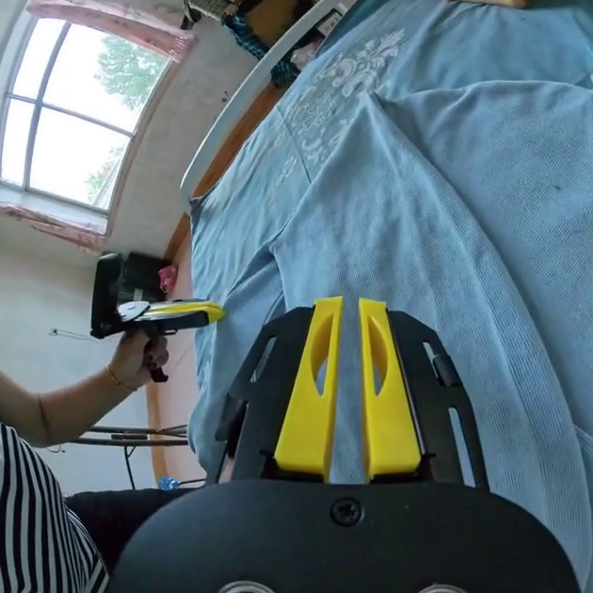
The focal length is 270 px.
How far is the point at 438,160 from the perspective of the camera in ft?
0.766

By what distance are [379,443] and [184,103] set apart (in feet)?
11.371

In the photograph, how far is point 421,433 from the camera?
0.060 meters

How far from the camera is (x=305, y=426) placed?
68 millimetres

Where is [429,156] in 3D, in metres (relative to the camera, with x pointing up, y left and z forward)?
(0.155, -0.138, 0.242)

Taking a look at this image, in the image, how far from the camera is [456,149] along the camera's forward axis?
219 millimetres

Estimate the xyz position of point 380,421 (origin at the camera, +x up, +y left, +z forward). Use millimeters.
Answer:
(-34, -22, 66)

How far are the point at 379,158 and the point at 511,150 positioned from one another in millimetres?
155

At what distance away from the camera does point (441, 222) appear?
21.6 centimetres

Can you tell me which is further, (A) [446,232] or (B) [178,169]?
(B) [178,169]

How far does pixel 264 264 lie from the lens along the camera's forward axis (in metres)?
0.460

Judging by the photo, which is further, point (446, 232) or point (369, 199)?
point (369, 199)

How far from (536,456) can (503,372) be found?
7.0 cm

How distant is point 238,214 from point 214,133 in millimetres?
316

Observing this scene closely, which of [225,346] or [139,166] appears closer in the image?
[225,346]

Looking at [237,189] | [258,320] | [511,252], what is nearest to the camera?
[511,252]

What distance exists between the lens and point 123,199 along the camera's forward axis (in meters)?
3.174

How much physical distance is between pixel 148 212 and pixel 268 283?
3.841 meters

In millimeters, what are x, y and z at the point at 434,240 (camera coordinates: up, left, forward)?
(54, -126, 221)

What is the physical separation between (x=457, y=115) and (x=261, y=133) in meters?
0.545

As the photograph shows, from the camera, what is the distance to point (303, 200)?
0.389m

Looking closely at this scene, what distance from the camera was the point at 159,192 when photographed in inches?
128.28

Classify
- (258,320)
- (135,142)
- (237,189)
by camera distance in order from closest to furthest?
(258,320), (237,189), (135,142)
